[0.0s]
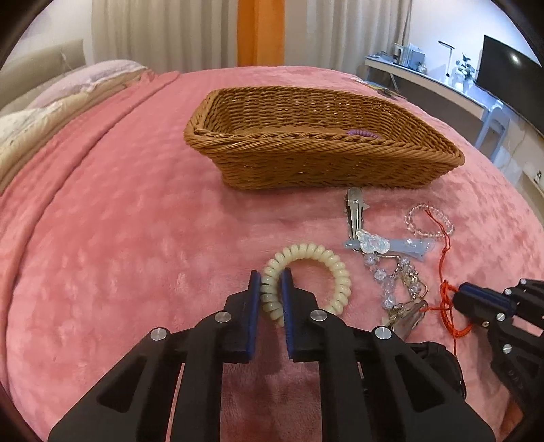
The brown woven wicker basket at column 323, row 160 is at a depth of 15 cm.
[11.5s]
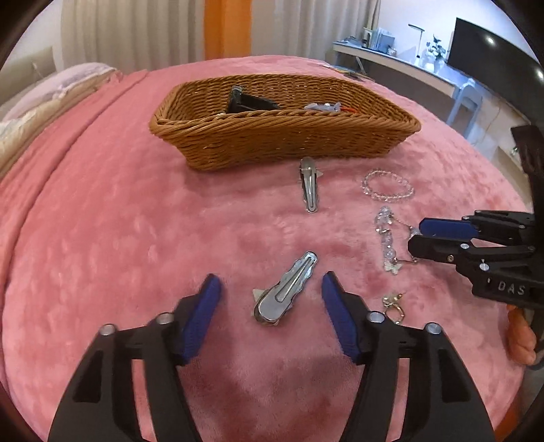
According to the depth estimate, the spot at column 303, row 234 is 15 cm from the camera.
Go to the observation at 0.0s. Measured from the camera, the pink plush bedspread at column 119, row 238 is 14 cm away.
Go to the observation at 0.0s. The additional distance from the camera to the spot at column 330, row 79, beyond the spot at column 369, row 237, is 57 cm.
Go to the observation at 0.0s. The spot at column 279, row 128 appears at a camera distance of 26 cm.
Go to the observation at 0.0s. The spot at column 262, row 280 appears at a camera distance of 12 cm.
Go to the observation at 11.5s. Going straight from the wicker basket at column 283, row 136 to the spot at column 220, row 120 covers 6 cm.
